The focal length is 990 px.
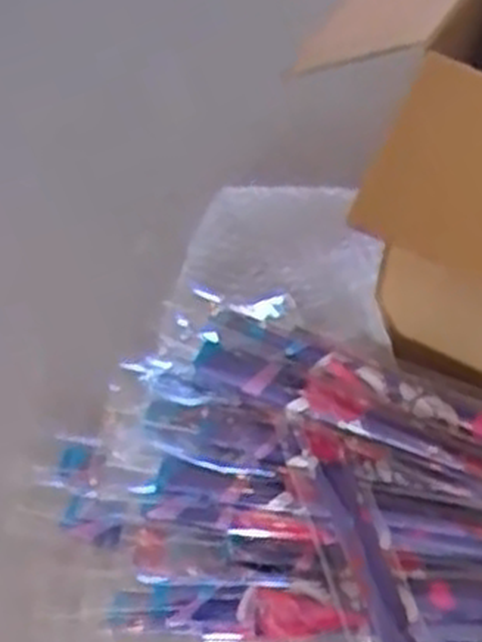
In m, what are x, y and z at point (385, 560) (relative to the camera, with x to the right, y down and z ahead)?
(0.169, 0.282, 1.146)

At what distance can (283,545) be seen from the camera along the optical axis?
1168 millimetres

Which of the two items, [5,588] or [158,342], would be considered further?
[158,342]

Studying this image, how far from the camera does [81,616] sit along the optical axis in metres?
1.128

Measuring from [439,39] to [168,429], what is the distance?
22.49 inches

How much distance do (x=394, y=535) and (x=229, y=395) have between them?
10.90 inches

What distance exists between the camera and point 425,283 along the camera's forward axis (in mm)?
1218

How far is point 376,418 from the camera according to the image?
1222 millimetres

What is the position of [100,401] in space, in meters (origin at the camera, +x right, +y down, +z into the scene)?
(-0.169, 0.099, 1.235)

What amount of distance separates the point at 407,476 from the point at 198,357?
31.0 centimetres

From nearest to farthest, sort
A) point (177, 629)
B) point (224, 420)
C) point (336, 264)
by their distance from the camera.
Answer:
point (177, 629)
point (224, 420)
point (336, 264)

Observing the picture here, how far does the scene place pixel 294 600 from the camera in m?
1.123

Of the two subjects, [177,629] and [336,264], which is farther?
[336,264]

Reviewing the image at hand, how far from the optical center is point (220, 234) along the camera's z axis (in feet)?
4.920

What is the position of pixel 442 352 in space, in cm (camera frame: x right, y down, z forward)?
(26.1, 4.1, 126.4)

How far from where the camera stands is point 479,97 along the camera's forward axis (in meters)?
0.884

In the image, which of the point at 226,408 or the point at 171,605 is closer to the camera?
the point at 171,605

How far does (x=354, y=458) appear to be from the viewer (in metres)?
1.189

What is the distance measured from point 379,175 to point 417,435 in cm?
41.1

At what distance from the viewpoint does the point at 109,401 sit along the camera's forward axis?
1.278 m

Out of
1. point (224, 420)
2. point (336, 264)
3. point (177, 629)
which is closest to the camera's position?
point (177, 629)

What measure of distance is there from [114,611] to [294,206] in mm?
685

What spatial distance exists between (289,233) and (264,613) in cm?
61.1
